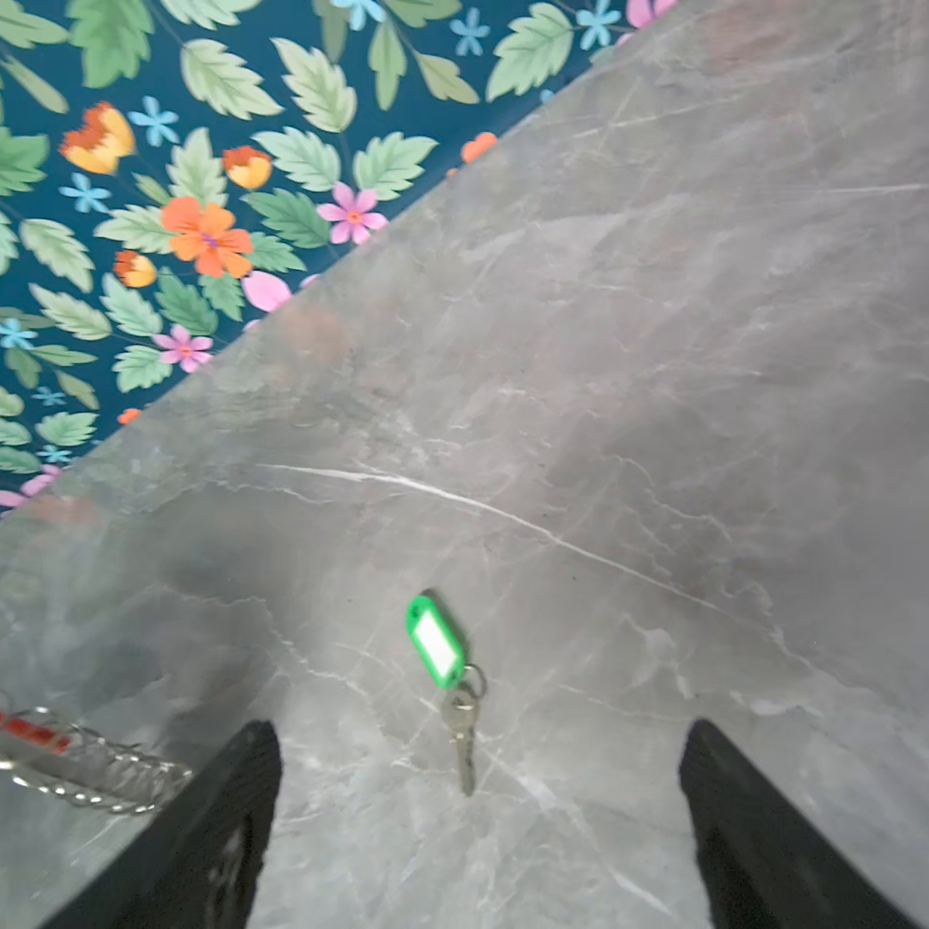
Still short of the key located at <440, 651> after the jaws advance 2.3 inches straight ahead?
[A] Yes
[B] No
A
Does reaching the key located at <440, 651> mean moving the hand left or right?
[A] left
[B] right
A
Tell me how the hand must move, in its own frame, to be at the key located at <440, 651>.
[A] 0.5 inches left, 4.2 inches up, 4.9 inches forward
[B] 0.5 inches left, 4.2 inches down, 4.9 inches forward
B
